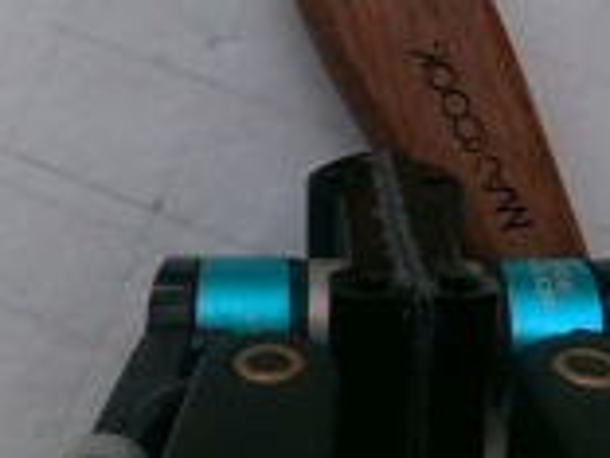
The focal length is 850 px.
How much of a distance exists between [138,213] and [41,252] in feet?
0.05

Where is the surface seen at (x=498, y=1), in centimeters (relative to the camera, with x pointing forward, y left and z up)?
(11.8, -2.7, 3.2)

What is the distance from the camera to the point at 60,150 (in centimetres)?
11.7

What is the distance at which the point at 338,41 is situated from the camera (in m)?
0.11

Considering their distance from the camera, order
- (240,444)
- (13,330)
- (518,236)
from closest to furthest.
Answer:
(240,444) → (518,236) → (13,330)

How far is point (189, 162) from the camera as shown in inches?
4.57

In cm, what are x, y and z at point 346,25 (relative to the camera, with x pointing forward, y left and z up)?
(11.0, -0.5, 2.7)

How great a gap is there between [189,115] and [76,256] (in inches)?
0.97

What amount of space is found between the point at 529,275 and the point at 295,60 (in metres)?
0.05

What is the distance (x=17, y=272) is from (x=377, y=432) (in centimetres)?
6.0

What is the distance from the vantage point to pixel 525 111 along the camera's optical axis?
10.0 centimetres

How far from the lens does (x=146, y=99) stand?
0.12 metres

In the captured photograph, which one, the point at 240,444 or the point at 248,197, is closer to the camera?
the point at 240,444

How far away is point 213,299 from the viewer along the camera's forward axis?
0.259ft

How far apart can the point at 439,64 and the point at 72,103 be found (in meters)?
0.05

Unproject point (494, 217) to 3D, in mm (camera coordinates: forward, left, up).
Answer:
(93, -21, 1)

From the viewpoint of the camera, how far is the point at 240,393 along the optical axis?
0.215 ft

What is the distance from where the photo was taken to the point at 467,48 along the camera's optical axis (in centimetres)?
10.8

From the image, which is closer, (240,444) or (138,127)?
(240,444)

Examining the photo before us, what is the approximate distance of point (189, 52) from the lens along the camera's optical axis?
0.391ft

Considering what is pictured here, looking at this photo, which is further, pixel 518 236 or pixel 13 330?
pixel 13 330

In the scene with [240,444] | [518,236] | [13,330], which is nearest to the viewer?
[240,444]
